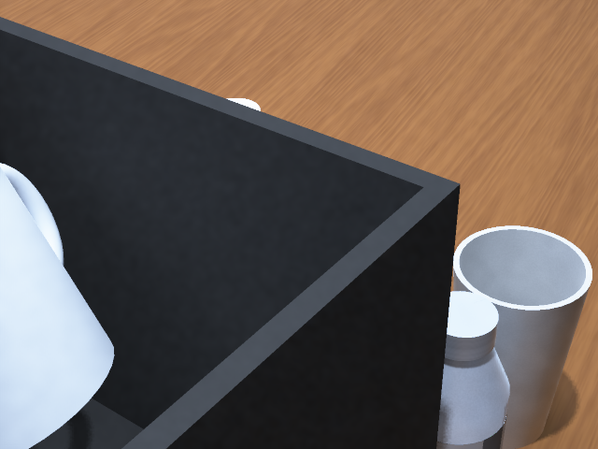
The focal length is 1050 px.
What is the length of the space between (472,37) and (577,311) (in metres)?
0.503

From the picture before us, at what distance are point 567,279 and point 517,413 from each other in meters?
0.073

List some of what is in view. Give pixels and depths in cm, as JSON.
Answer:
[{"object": "cup", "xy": [527, 329], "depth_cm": 49.1}]

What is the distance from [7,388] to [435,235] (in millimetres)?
162

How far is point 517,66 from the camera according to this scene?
0.906 meters

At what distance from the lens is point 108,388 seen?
1.848 ft

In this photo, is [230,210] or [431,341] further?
[230,210]

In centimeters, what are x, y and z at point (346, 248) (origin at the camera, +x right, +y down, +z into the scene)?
(1.8, 0.9, 39.5)

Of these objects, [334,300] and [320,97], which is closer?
[334,300]

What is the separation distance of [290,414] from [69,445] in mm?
275

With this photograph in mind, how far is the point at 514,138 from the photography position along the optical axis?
0.808 metres

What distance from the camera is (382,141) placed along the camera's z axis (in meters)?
0.807

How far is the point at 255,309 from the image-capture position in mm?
448

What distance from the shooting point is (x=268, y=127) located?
39.1 centimetres

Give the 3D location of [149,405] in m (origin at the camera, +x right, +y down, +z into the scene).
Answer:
(-0.078, 0.094, 0.545)

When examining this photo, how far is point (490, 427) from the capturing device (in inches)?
17.68

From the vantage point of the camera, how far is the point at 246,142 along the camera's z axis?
1.314 feet

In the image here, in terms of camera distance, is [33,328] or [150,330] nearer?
[33,328]
